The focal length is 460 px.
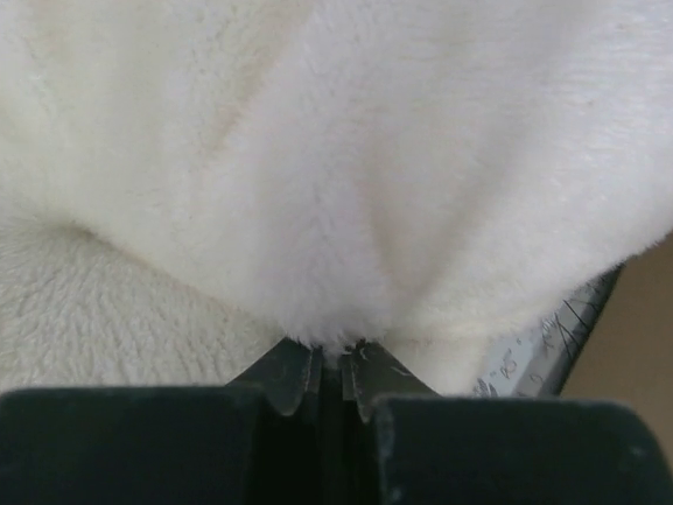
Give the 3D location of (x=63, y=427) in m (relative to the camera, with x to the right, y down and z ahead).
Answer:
(-0.020, 0.013, 0.033)

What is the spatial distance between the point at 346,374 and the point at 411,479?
0.188 ft

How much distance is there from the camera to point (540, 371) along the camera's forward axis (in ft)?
0.76

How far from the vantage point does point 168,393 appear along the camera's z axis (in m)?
0.03

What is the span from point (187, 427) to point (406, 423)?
0.052 ft

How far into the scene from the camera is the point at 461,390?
12.2 centimetres

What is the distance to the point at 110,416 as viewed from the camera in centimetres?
3.3

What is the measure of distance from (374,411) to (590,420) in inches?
0.62

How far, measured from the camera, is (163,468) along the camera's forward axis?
0.03m

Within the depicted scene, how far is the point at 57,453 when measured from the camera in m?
0.03

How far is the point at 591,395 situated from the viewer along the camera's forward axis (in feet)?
0.69

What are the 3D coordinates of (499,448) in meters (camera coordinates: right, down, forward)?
(0.011, 0.014, 0.031)

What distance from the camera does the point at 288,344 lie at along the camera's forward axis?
0.334ft

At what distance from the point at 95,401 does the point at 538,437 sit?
0.03 meters

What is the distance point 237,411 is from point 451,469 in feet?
0.05

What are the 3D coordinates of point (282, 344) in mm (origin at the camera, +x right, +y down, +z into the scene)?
(-12, 21, 102)

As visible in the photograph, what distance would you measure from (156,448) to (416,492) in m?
0.02

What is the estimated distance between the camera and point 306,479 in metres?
0.06
